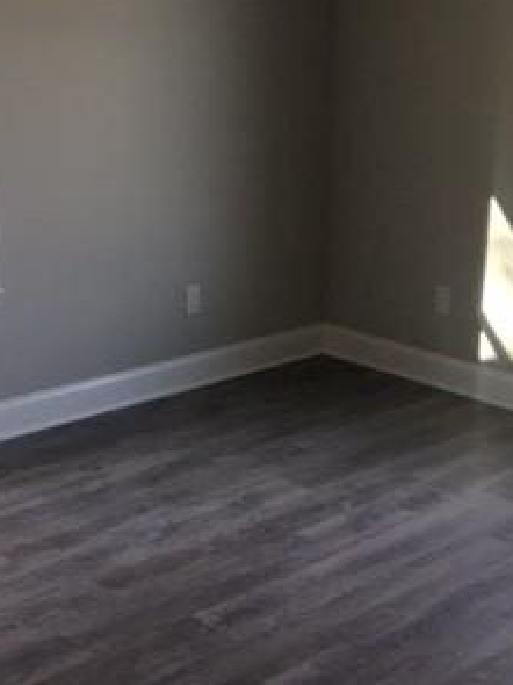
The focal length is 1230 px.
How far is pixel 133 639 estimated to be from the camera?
10.1 feet

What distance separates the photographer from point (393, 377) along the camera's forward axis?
5202mm

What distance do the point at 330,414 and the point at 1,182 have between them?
58.9 inches

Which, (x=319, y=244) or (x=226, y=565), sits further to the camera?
(x=319, y=244)

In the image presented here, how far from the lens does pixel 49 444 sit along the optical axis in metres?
4.40

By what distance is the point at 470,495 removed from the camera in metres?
3.98

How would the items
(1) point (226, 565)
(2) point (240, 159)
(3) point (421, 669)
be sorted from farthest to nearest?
(2) point (240, 159) → (1) point (226, 565) → (3) point (421, 669)

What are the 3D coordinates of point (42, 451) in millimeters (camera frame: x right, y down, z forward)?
(-753, 386, 4332)

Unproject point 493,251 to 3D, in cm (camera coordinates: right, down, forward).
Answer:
(91, -35, 477)

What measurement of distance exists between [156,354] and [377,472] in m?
1.16

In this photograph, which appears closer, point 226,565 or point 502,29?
point 226,565

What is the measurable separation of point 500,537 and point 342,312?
1.97 meters

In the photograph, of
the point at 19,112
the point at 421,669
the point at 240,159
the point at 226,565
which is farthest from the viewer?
the point at 240,159

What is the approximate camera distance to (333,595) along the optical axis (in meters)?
3.30

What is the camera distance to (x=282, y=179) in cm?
520

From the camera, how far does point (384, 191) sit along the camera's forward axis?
5.16m

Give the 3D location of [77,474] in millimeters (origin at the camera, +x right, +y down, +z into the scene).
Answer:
(-600, 446, 4120)

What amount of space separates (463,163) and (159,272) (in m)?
1.25

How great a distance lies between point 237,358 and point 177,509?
56.7 inches

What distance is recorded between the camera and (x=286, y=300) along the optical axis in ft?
17.6

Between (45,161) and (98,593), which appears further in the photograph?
(45,161)

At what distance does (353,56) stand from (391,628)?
9.14 ft

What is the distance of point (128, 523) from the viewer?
12.3 ft
